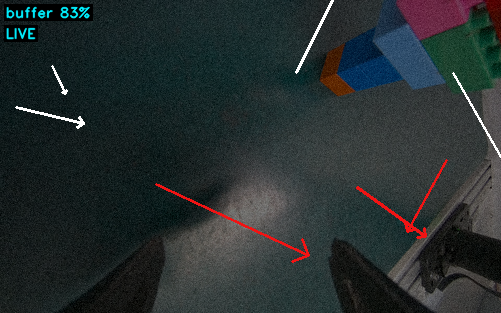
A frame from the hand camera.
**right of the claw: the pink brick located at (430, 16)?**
Yes.

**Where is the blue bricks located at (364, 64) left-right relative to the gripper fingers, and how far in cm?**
8.9 right

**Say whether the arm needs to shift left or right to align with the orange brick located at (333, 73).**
right

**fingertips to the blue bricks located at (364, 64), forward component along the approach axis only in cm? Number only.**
8.7

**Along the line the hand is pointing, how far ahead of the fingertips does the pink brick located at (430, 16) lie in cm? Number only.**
4.1

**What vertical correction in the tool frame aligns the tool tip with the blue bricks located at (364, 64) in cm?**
8.3 up

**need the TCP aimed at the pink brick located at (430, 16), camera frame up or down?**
up

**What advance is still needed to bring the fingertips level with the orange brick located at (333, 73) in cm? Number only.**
10.7

